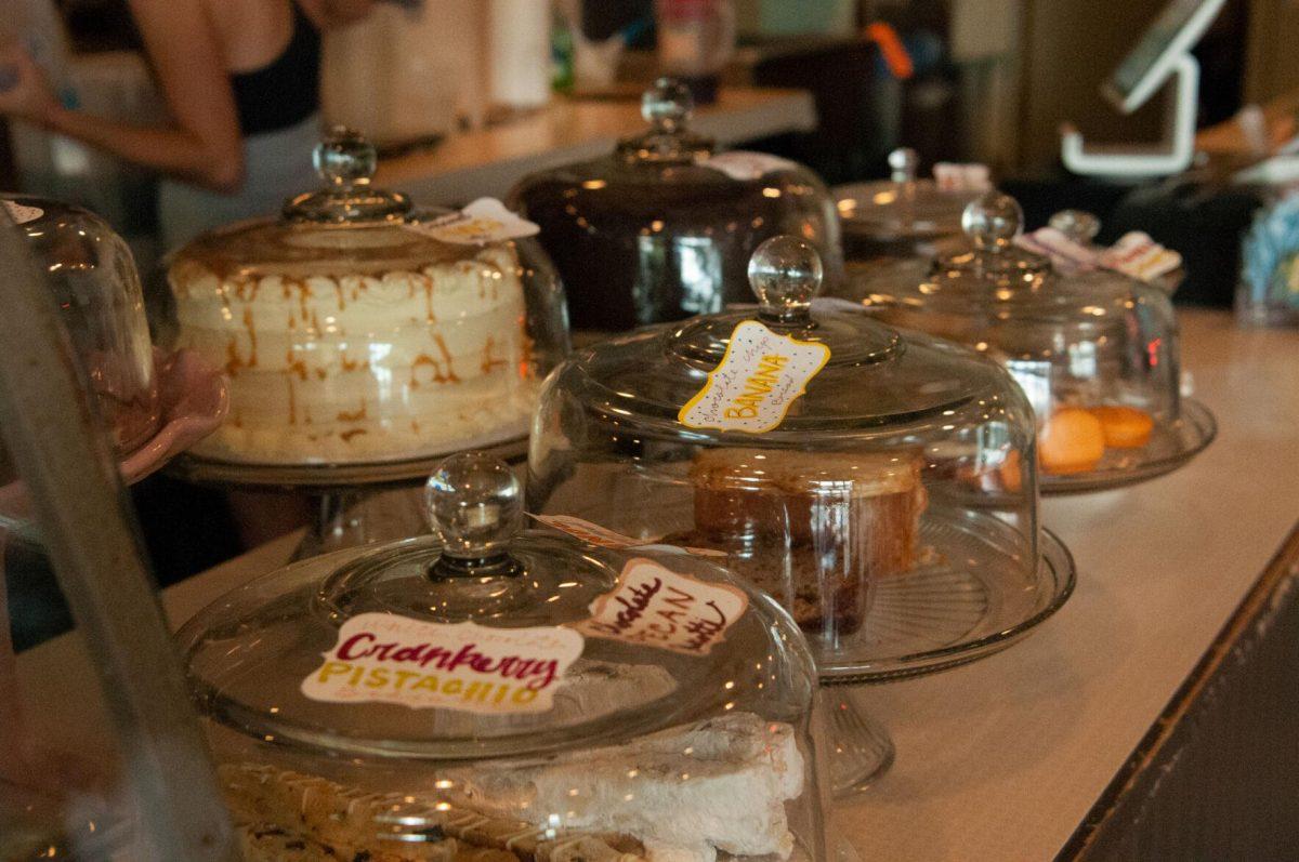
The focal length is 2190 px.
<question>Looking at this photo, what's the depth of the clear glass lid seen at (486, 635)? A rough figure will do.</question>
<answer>Roughly 100 cm.</answer>
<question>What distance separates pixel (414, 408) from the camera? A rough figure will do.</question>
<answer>The camera is 147 cm from pixel (414, 408).</answer>
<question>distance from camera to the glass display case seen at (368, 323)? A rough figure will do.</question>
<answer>It's about 146 cm away.</answer>
